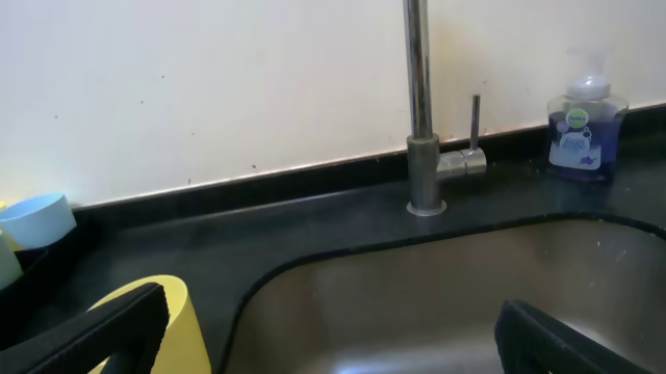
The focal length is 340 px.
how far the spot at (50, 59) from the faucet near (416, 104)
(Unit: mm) 460
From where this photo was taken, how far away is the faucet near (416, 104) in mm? 378
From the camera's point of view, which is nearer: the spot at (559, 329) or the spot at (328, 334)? spot at (559, 329)
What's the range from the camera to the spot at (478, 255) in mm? 370
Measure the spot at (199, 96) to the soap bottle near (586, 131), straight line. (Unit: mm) 482
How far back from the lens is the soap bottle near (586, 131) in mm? 398
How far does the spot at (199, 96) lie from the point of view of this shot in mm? 452
